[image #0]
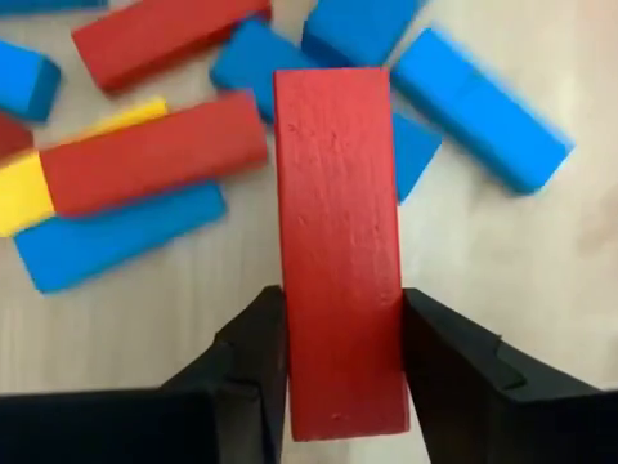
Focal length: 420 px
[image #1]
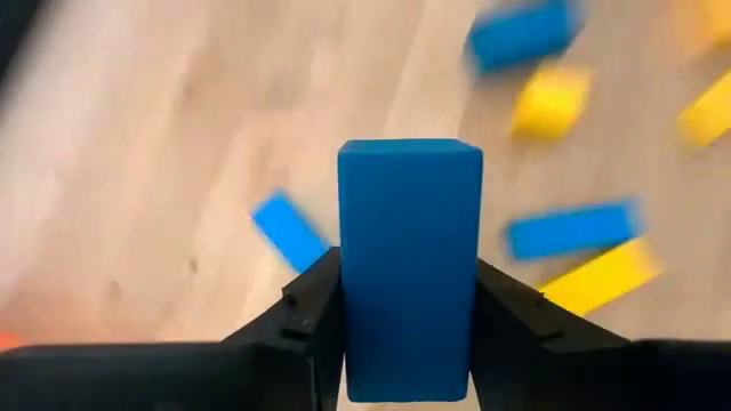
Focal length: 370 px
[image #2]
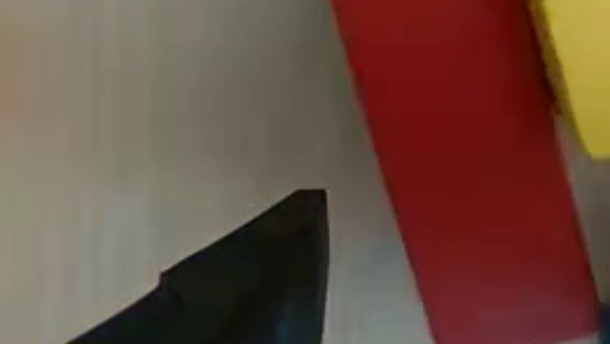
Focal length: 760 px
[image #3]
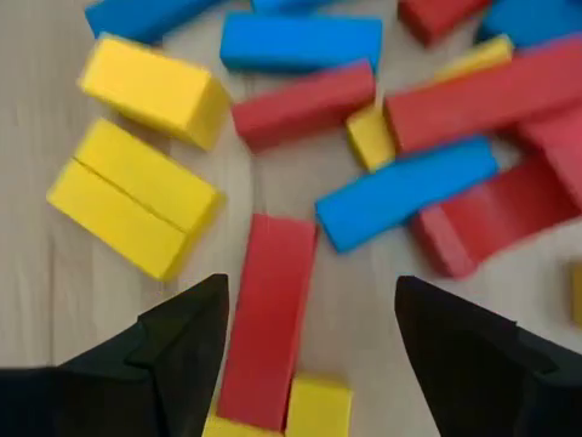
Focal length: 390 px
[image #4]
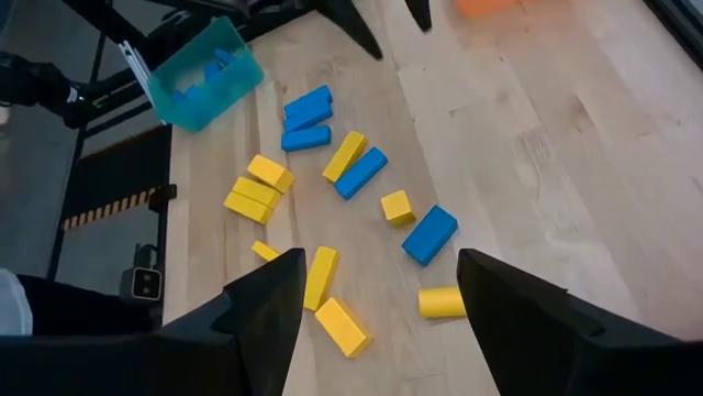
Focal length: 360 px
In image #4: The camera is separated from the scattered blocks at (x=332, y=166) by 478 mm.
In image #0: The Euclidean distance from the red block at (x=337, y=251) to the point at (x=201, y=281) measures 88 mm.
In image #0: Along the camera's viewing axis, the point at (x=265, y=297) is 98 mm out.
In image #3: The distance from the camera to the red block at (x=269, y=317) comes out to 170 mm.
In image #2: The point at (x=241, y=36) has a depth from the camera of 116 mm.
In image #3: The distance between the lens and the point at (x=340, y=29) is 179 mm.
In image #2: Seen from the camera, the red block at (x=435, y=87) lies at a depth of 105 mm.
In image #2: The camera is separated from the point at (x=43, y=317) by 136 mm.
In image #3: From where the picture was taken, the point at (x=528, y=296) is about 168 mm away.
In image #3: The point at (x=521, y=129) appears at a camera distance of 162 mm.
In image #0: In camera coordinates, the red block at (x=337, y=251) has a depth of 94 mm.
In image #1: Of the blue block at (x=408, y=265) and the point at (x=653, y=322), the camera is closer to the blue block at (x=408, y=265).
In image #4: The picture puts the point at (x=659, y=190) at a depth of 348 mm.
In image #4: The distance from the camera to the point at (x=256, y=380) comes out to 65 mm.
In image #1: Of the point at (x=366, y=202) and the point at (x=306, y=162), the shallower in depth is the point at (x=366, y=202).
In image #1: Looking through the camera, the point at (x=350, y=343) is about 86 mm away.
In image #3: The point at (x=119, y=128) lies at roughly 190 mm from the camera.
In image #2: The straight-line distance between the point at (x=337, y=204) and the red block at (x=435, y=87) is 27 mm.
